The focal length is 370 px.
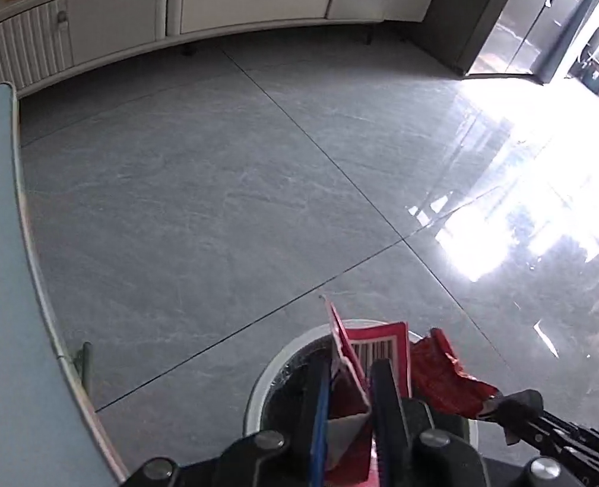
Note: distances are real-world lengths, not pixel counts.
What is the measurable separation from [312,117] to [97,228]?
2.202 ft

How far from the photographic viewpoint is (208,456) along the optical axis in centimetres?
50.0

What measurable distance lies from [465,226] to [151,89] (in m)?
1.025

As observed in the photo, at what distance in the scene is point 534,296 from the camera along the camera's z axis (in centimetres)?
80.9

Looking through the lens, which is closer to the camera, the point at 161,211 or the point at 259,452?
the point at 259,452

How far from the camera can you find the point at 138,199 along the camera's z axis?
2.523 ft

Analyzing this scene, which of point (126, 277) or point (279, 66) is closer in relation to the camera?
point (126, 277)

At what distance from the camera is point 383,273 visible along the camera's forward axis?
2.508 ft

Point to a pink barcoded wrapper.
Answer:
(377, 347)

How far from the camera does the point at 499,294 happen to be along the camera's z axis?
0.790 m

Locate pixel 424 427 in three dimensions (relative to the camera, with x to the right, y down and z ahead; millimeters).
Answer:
(31, 47, 80)

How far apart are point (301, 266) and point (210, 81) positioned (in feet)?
2.403

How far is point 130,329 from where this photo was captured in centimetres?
59.8

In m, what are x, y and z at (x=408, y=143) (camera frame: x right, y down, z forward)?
(0.327, -0.314, 1.062)

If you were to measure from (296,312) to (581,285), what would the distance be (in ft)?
2.927

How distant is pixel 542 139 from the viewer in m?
1.356

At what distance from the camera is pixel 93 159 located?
0.817 metres
